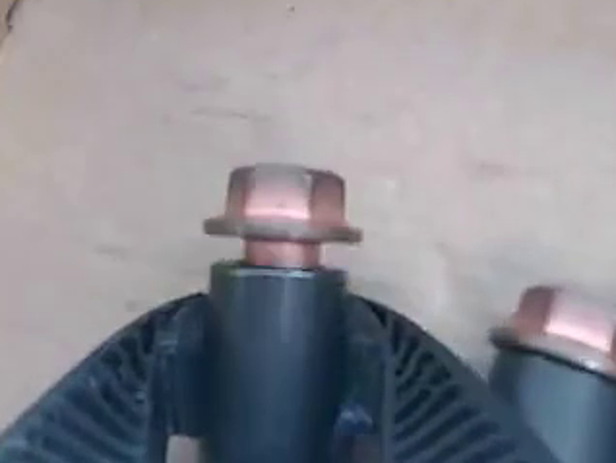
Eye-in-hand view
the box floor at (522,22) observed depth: 169mm
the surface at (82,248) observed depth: 182mm
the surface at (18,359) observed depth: 179mm
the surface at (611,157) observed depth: 158mm
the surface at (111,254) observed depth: 180mm
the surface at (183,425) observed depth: 122mm
